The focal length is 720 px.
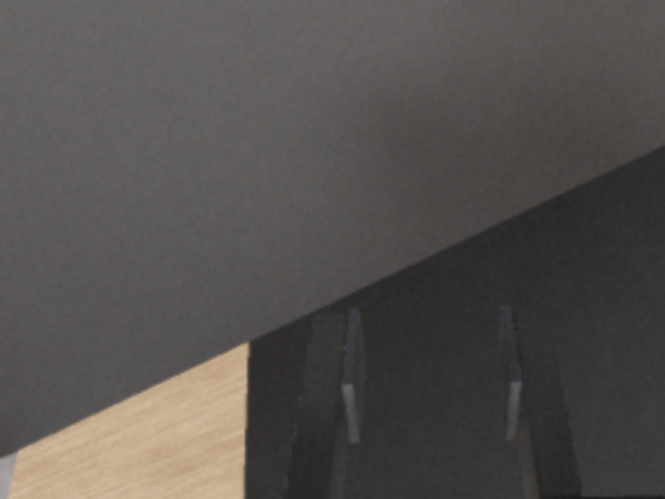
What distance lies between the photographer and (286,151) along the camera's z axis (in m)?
0.359

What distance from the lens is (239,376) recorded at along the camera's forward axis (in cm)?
258.3

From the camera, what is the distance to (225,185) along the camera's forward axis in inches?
14.87

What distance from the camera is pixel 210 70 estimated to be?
31.9cm

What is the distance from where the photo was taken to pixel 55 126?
344 millimetres

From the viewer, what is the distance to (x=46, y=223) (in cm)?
39.9

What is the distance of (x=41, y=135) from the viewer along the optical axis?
0.348 metres

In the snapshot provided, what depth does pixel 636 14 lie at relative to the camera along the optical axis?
0.968 feet
